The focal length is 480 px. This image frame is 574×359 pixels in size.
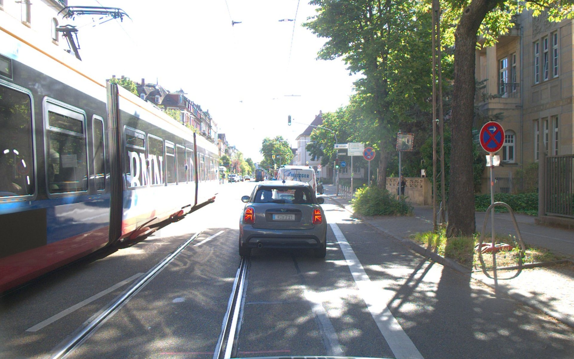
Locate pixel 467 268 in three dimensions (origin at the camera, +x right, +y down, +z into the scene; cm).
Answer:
(319, 159, 877)

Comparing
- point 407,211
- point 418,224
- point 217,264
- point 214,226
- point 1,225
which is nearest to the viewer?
point 1,225

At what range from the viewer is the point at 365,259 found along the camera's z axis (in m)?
9.37

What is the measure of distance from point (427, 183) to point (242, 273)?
19405 mm

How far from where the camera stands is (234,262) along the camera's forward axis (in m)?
8.76

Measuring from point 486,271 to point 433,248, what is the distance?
1925 millimetres

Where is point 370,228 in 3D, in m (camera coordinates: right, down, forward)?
(2.54, 1.60, 15.60)

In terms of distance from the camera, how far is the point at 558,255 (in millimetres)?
9010

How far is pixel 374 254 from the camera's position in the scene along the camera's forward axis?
10.1 meters

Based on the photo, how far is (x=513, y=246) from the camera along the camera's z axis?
31.8 feet

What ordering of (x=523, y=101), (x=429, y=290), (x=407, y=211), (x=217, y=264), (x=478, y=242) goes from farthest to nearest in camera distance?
(x=523, y=101)
(x=407, y=211)
(x=478, y=242)
(x=217, y=264)
(x=429, y=290)

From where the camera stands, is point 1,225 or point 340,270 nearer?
point 1,225

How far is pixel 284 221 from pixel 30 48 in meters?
4.84

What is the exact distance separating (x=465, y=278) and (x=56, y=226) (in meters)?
6.27

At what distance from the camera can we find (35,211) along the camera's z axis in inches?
229

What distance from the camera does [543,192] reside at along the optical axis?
14960 mm

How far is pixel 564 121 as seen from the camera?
23400 millimetres

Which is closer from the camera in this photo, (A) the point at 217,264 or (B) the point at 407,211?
(A) the point at 217,264

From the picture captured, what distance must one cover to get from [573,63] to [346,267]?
2009 centimetres

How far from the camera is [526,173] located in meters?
24.0

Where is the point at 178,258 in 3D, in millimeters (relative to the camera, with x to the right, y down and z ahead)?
(-2129, 1468, 9040)

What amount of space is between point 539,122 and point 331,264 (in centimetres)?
2140
